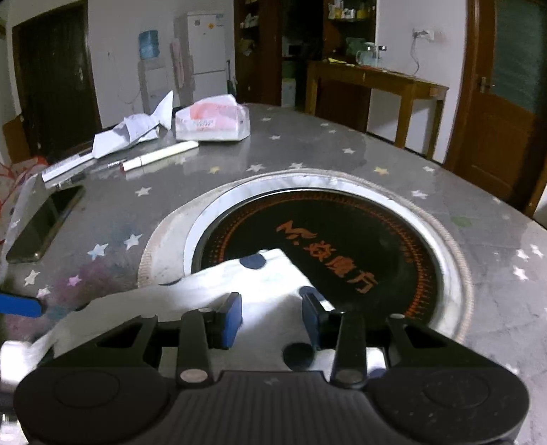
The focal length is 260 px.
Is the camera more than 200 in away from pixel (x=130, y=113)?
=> no
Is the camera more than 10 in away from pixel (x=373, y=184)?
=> yes
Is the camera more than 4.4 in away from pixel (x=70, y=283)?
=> yes
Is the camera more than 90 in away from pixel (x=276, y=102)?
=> yes
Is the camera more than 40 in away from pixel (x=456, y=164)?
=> yes
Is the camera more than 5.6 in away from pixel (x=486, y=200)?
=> yes
